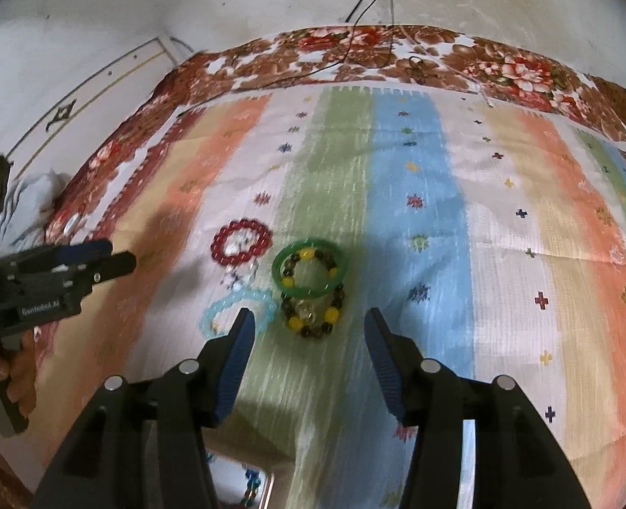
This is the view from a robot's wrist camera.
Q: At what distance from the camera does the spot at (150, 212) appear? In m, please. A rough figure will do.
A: about 0.37 m
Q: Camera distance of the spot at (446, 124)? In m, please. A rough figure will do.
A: about 0.38 m
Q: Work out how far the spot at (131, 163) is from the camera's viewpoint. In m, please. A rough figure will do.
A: about 0.49 m
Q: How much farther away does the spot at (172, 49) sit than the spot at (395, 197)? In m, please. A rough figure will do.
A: about 0.50 m
